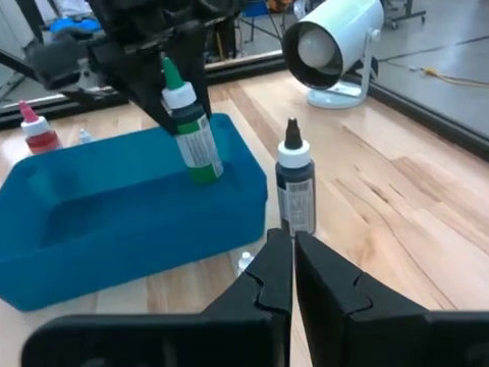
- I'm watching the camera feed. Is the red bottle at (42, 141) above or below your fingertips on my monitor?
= Above
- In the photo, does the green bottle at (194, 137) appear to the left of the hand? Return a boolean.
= True
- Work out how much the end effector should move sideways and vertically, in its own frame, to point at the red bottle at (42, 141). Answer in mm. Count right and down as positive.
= [-280, 36]
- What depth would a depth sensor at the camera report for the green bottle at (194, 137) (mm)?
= 304
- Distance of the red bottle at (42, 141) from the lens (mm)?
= 406
